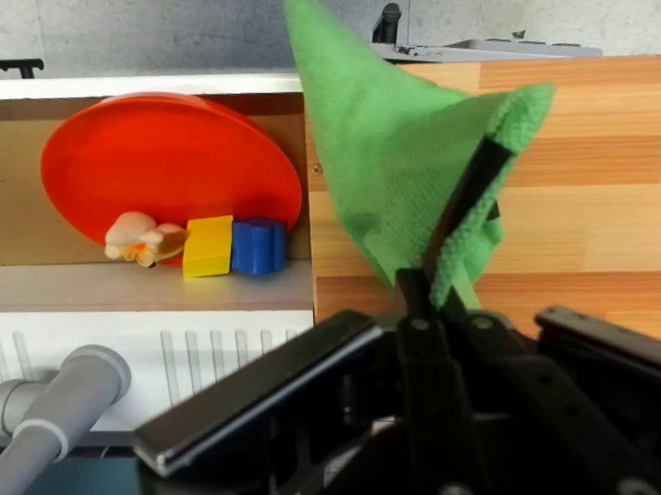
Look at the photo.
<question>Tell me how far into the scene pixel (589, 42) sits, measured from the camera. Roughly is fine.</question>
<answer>82 cm</answer>
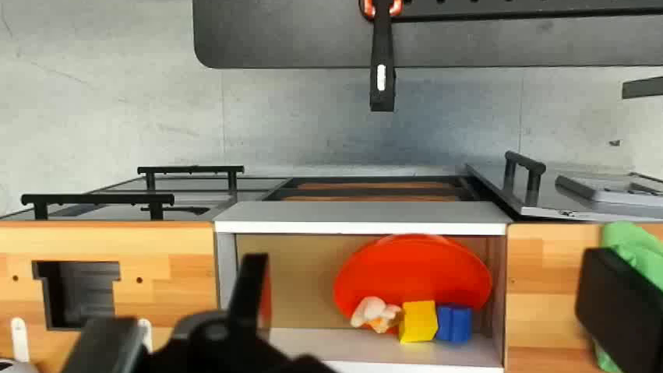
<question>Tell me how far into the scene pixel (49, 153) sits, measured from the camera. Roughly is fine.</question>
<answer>133 cm</answer>
